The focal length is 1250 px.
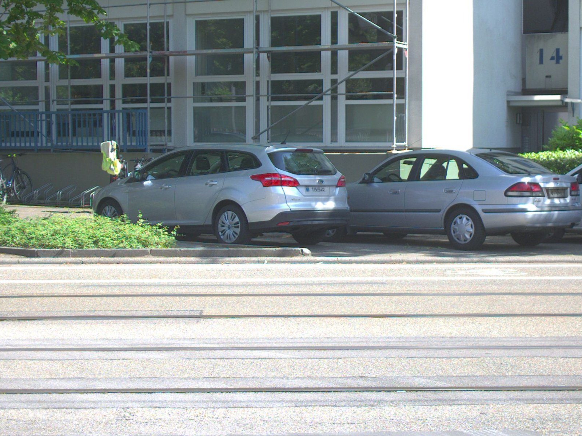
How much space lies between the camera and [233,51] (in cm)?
2623

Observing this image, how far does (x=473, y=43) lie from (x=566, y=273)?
1388 centimetres

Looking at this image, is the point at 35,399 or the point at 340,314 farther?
the point at 340,314

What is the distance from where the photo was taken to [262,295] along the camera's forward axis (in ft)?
39.1

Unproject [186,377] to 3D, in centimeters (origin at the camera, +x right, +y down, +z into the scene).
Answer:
(-66, 101, 793)

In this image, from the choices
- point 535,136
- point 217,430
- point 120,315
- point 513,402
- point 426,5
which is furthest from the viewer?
point 535,136

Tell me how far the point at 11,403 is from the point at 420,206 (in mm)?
11426

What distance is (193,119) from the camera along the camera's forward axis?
90.7ft

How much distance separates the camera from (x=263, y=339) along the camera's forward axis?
367 inches

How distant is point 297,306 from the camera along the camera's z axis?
444 inches

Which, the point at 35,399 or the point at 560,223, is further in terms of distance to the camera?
the point at 560,223

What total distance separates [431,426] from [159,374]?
2.10m

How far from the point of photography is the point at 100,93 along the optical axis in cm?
3336

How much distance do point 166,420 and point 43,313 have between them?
433 cm

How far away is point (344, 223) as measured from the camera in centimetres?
1731

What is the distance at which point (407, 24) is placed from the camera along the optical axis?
30121 millimetres

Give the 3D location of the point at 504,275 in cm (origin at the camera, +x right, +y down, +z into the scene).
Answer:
(242, 65, 1415)

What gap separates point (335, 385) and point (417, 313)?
3.03 meters

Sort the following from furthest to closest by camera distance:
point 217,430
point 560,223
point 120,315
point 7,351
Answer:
point 560,223, point 120,315, point 7,351, point 217,430

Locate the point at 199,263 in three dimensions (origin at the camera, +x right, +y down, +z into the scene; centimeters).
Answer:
(-115, 57, 1576)

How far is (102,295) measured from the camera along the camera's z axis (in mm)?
12063

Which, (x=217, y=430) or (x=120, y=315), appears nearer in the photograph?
(x=217, y=430)

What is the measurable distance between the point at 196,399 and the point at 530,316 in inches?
170
